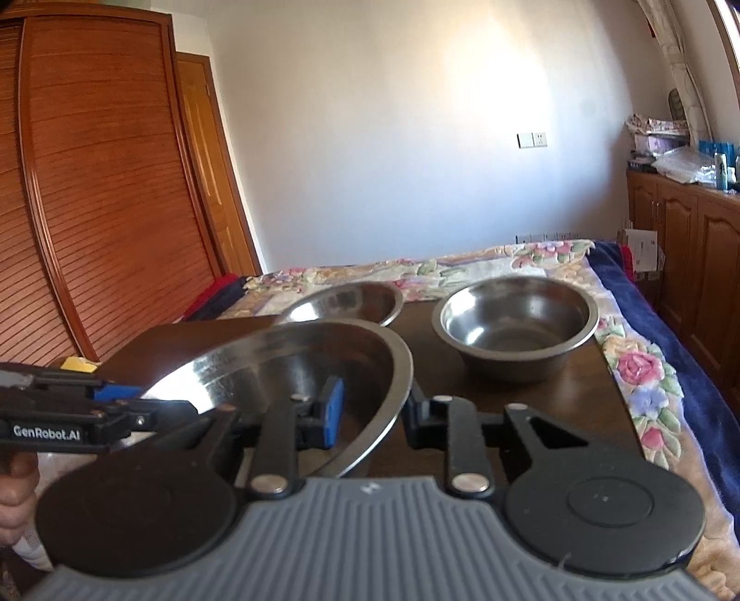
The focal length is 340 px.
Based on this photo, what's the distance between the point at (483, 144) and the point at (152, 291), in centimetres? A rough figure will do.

Estimated: 180 cm.

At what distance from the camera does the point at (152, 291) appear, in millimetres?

Depth: 1040 mm.

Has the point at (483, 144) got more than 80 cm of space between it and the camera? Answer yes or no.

yes

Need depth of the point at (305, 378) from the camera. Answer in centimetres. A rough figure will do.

The camera is 20 cm from the point at (305, 378).

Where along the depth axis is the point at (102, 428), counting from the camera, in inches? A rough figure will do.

About 4 in.

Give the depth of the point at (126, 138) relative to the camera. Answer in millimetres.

The camera is 877 mm from the point at (126, 138).

